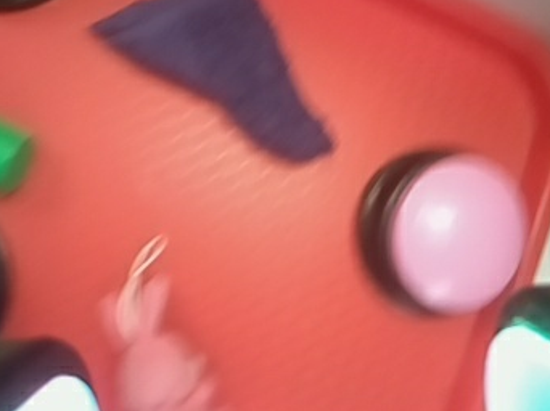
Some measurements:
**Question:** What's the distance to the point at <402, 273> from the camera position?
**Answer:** about 10.0 in

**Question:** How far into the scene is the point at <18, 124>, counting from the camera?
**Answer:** about 10.0 in

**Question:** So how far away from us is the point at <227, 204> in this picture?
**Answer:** about 10.6 in

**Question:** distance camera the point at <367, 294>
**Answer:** about 11.1 in

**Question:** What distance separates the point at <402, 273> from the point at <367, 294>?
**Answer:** about 1.3 in

